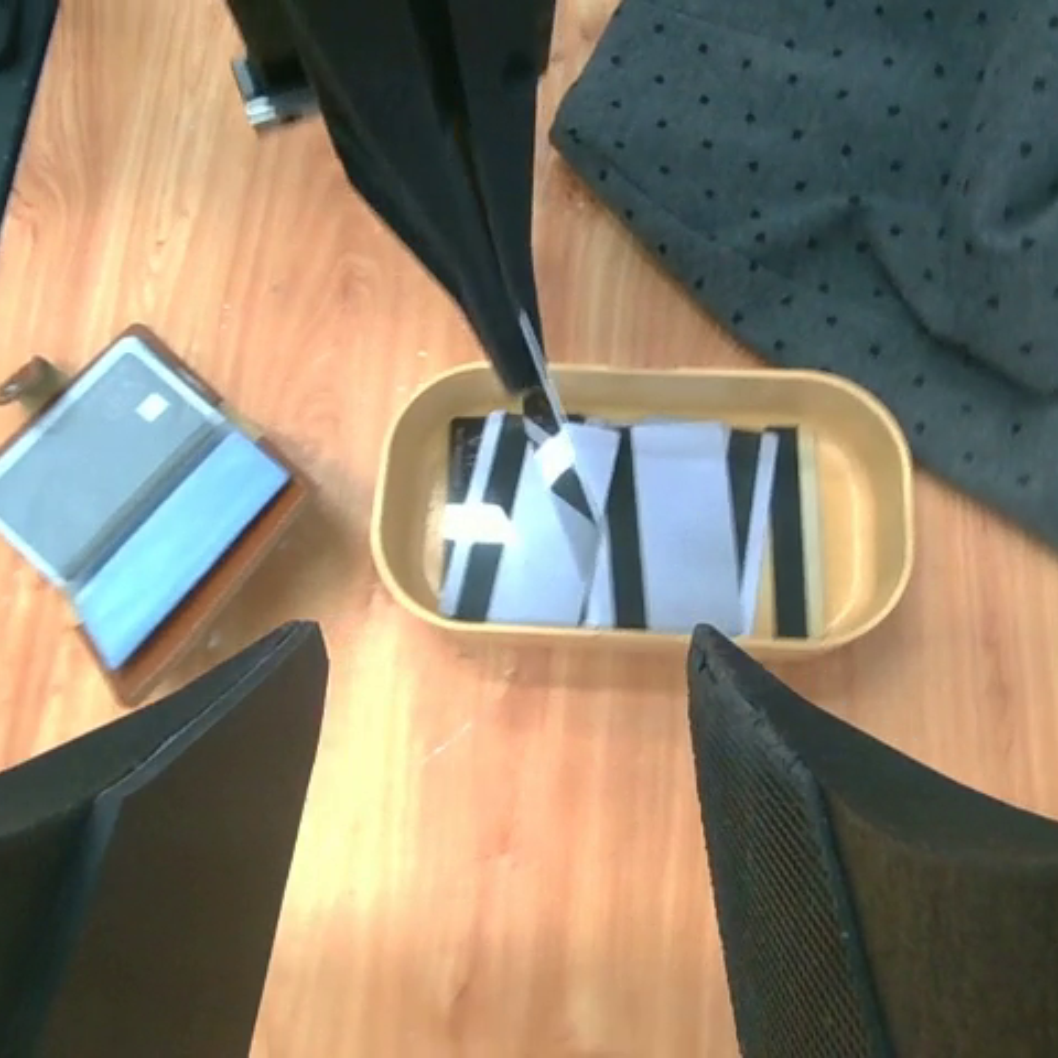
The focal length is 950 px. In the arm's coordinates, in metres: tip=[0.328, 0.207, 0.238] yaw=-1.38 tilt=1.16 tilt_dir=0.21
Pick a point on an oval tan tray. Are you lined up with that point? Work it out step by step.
Oval tan tray: pixel (856, 505)
Where the gripper would land if lowered vertically: (541, 742)
Error right in the picture ≈ 0.123 m
Error up in the picture ≈ 0.090 m
Picture right, in the arm's axes = (cos(yaw), sin(yaw)) = (cos(-1.38), sin(-1.38)) = (0.190, -0.982)
Picture up, in the arm's axes = (-sin(yaw), cos(yaw)) = (0.982, 0.190)
Move = error right × picture right + error up × picture up = 0.123 × (0.190, -0.982) + 0.090 × (0.982, 0.190) = (0.112, -0.104) m
Target = tip + move = (0.328, 0.207) + (0.112, -0.104) = (0.440, 0.103) m
Length of the move = √(0.112² + (-0.104)²) = 0.153 m
Lined up (within 0.02 m)? 0.153 ≥ 0.02, so no
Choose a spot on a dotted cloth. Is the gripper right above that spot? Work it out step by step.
Dotted cloth: pixel (1045, 210)
Where the gripper would land if lowered vertically: (541, 742)
Error right in the picture ≈ 0.177 m
Error up in the picture ≈ 0.175 m
Picture right, in the arm's axes = (cos(yaw), sin(yaw)) = (cos(-1.38), sin(-1.38)) = (0.190, -0.982)
Picture up, in the arm's axes = (-sin(yaw), cos(yaw)) = (0.982, 0.190)
Move = error right × picture right + error up × picture up = 0.177 × (0.190, -0.982) + 0.175 × (0.982, 0.190) = (0.205, -0.141) m
Target = tip + move = (0.328, 0.207) + (0.205, -0.141) = (0.533, 0.066) m
Length of the move = √(0.205² + (-0.141)²) = 0.249 m
Lined up (within 0.02 m)? 0.249 ≥ 0.02, so no
